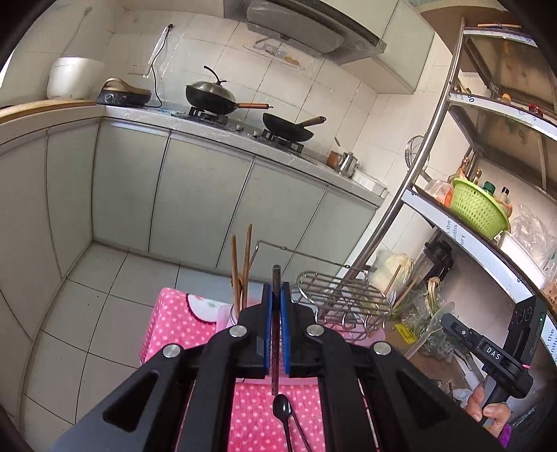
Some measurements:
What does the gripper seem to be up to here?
Reaching toward kitchen utensils
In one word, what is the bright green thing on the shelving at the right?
Basket
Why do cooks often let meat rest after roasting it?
Resting helps the meat hold on to its juices when it is cut.
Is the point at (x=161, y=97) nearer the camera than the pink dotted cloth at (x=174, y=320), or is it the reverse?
the pink dotted cloth at (x=174, y=320)
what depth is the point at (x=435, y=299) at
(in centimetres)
55.6 cm
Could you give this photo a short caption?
Gripper over a kitchen dish rack
